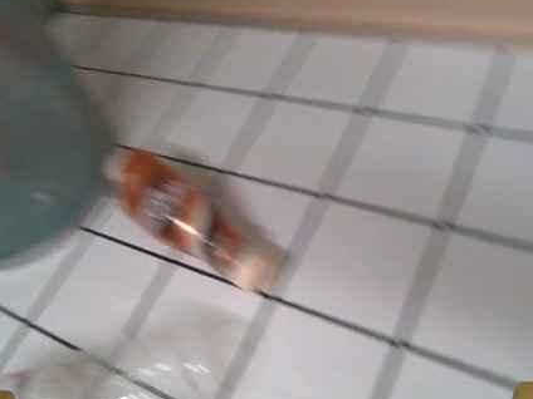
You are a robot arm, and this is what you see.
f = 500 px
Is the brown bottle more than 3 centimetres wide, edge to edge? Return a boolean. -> true
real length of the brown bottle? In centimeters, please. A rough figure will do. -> 17
